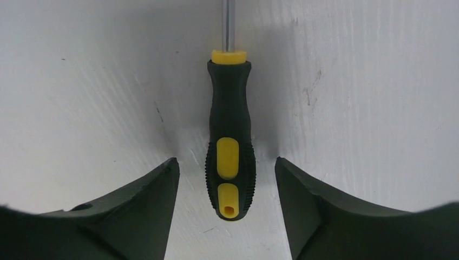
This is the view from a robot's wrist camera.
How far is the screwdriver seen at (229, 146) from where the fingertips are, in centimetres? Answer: 3.1
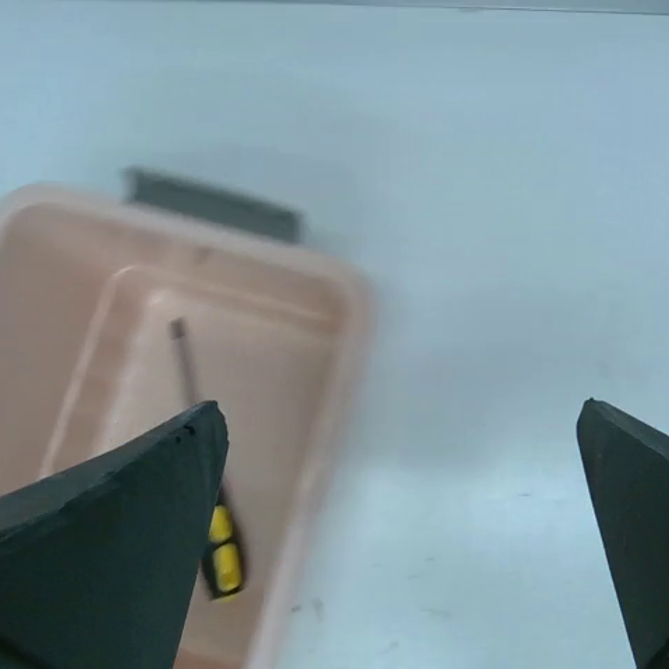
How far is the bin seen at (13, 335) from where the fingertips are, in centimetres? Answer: 30.3
